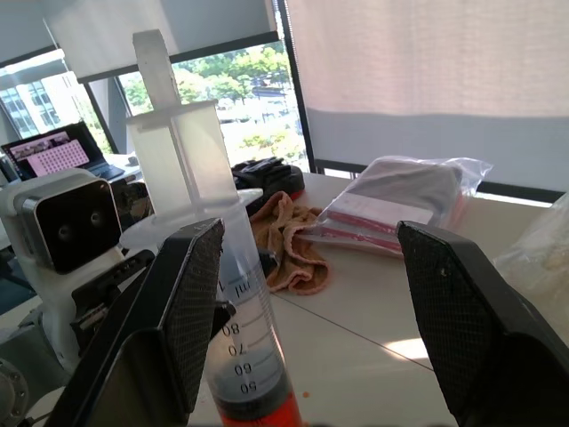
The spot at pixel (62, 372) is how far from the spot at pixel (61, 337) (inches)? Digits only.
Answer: 2.1
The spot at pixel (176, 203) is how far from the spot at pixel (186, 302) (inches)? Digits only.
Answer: 3.5
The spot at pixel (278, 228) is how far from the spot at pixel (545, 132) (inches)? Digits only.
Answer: 23.3
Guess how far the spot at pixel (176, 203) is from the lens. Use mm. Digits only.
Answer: 150
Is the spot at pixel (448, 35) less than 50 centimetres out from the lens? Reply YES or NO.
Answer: NO
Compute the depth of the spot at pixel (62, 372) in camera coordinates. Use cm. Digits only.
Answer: 21.2
